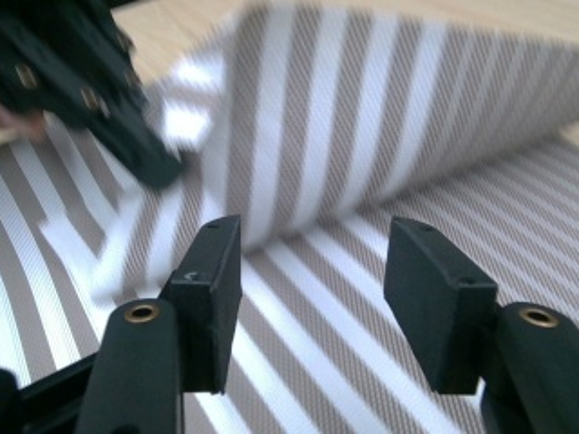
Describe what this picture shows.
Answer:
Black gripper jaws are in front of a grey and white striped sheet that is partly lifted and folded over, with another black gripper-like device at the upper left.
What depth does the camera see the flat mat at (328, 360) at? I need it in cm. No need to be exact.
Answer:
18 cm.
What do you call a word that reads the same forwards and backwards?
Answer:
A palindrome
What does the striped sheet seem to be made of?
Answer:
Woven fabric or woven plastic
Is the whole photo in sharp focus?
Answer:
No, the photo is somewhat soft and blurry, especially toward the background.
